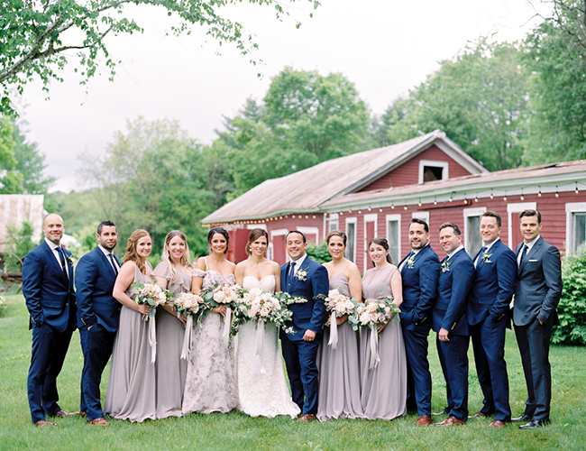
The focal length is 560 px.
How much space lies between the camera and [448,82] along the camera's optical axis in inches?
1606

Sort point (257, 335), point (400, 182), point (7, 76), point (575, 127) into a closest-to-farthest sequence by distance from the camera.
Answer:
1. point (257, 335)
2. point (7, 76)
3. point (400, 182)
4. point (575, 127)

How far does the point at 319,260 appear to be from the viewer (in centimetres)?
1950

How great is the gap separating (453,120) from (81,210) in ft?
104

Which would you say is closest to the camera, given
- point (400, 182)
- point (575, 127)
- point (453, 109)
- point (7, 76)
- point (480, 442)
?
point (480, 442)

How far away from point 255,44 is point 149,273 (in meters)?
7.40

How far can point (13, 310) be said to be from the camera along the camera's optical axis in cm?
1698

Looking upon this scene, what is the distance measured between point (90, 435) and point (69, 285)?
1.63 m

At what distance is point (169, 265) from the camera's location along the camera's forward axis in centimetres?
623

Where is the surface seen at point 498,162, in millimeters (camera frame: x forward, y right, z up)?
(41656, 15297, 4673)

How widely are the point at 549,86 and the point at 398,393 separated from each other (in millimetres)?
26054

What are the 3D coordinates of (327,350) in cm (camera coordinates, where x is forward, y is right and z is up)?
(624, 39, -139)

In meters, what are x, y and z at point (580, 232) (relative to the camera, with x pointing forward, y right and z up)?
(11.64, 5.98, -0.14)

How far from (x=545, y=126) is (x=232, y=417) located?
91.3ft

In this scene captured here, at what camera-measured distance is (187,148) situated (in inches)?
2124

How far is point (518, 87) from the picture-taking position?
42.2 metres

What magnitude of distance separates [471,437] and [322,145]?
4171 cm

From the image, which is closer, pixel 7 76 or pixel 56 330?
pixel 56 330

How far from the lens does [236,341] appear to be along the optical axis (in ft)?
21.1

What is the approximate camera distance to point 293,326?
20.1 feet

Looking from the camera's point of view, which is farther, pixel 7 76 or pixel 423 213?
pixel 423 213

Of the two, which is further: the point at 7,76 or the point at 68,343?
the point at 7,76

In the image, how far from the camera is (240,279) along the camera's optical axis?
6395mm
